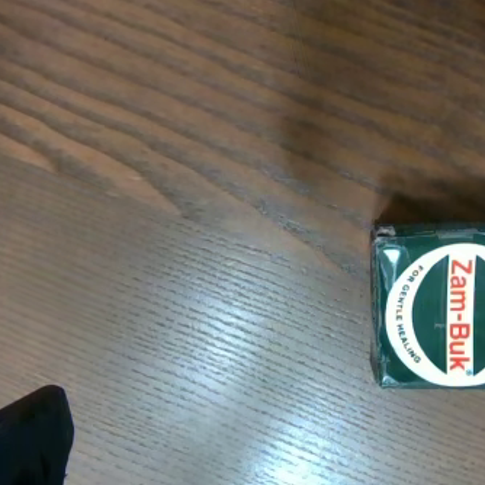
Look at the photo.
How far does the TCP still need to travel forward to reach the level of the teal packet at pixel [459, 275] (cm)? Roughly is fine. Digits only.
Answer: 8
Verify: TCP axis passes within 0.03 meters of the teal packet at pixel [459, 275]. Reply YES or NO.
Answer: NO
